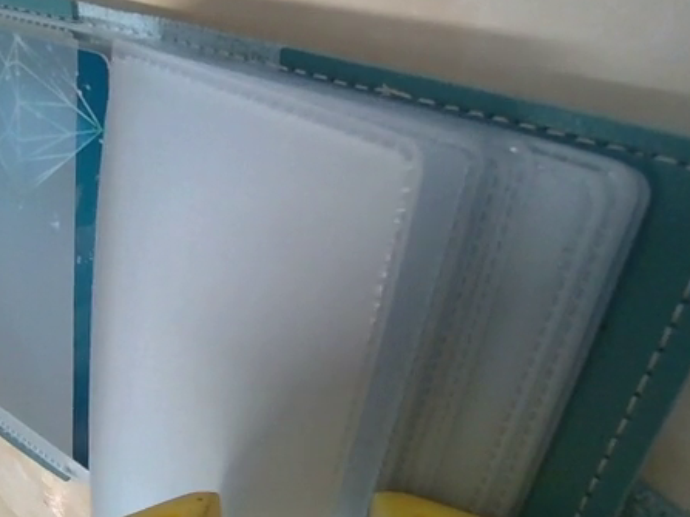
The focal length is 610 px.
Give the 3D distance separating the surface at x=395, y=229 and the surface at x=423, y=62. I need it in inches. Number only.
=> 0.9
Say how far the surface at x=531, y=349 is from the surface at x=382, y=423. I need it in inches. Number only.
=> 0.9
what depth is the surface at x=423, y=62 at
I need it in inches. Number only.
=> 3.1
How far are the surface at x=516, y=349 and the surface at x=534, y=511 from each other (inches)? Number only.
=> 0.9
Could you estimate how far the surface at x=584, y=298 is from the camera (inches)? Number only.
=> 2.7
